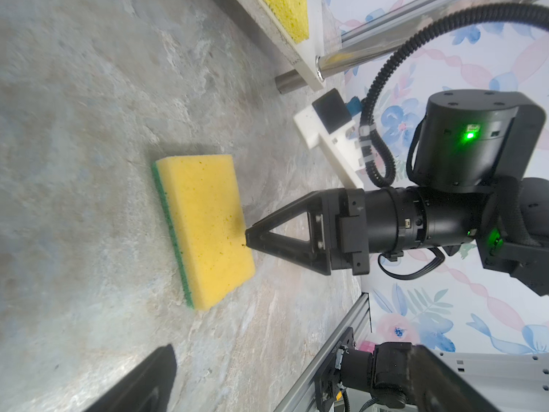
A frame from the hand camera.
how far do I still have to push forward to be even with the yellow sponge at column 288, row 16 Only counting the approach direction, the yellow sponge at column 288, row 16 is forward of the fingertip plane by 23.6 cm.
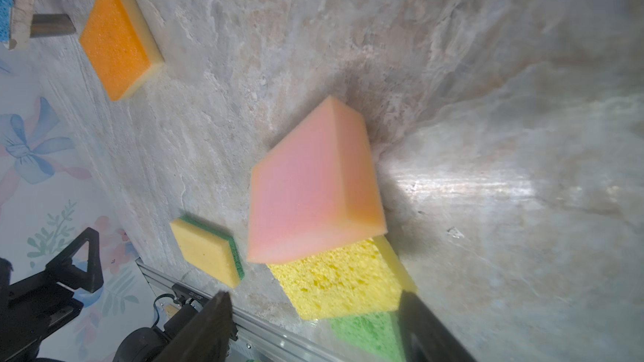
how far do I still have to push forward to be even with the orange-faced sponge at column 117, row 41 Only counting the approach direction, the orange-faced sponge at column 117, row 41 is forward of the fingertip plane by 20.5 cm.
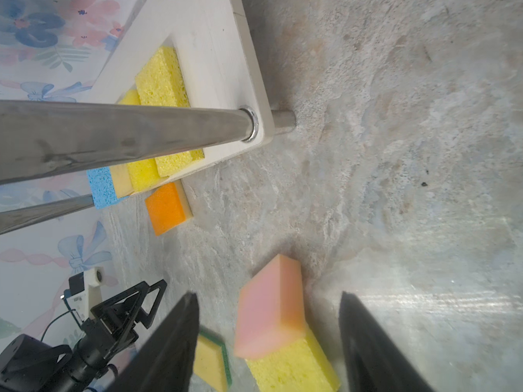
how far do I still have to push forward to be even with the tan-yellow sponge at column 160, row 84 Only counting the approach direction, the tan-yellow sponge at column 160, row 84 is forward of the fingertip plane by 22.9 cm.
